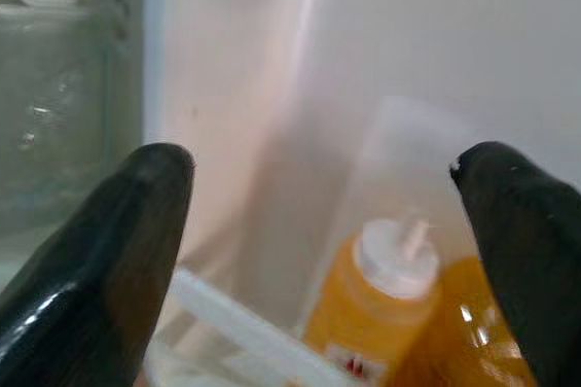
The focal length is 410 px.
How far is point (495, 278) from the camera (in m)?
0.083
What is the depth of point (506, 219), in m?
0.080
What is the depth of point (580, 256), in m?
0.062
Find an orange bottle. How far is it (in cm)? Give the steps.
Pixel: (374, 331)
Endpoints: (332, 263), (427, 321)
Span in the image = √((427 − 332)² + (321 − 263)²) = 111 px
Real span ≈ 4.6 cm
Depth = focal length × real span / span in the image = 410 × 4.6 / 111 = 17.0 cm
